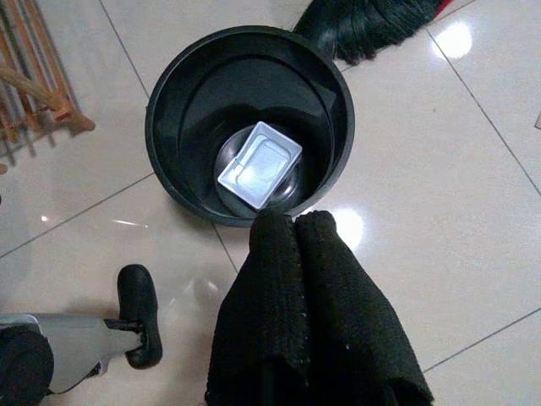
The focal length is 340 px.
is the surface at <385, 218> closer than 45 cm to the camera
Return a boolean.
False
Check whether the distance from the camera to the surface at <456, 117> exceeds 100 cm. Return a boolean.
False
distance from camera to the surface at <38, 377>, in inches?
13.4 in or so.
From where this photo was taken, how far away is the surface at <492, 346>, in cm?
About 59.9 cm from the camera.
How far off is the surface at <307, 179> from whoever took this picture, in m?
Maybe 0.644 m.
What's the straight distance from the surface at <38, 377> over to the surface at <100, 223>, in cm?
It's about 37.7 cm.
